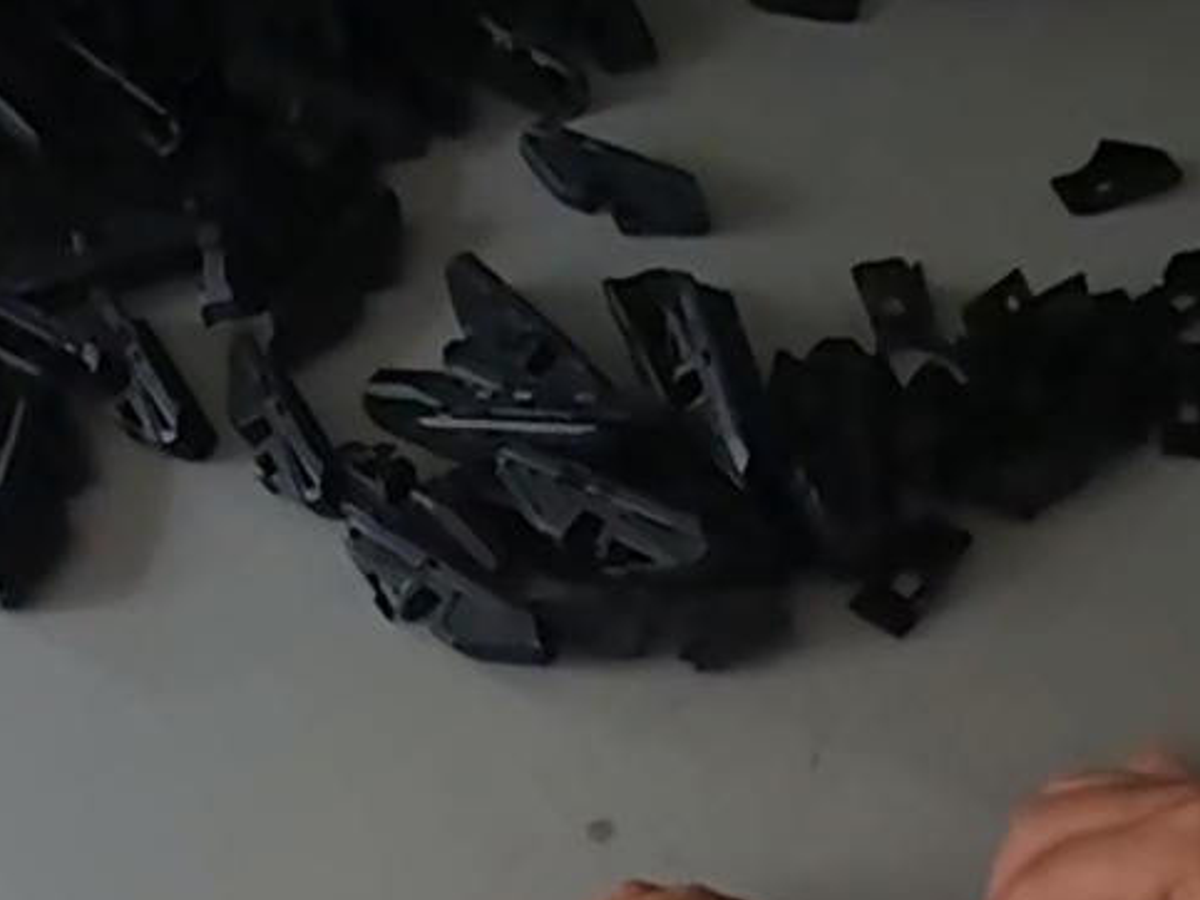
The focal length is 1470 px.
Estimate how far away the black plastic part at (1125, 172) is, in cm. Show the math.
Opposite edges: (1054, 191), (1169, 155)
Actual size ≈ 4.1 cm
Apparent size = √((1169 − 1054)² + (191 − 155)²) = 121 px
Distance = focal length × actual size ÷ apparent size = 1470 × 4.1 ÷ 121 = 49.8 cm
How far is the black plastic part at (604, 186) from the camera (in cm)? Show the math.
Opposite edges: (520, 153), (711, 222)
Actual size ≈ 7.0 cm
Apparent size = √((711 − 520)² + (222 − 153)²) = 203 px
Distance = focal length × actual size ÷ apparent size = 1470 × 7.0 ÷ 203 = 50.7 cm
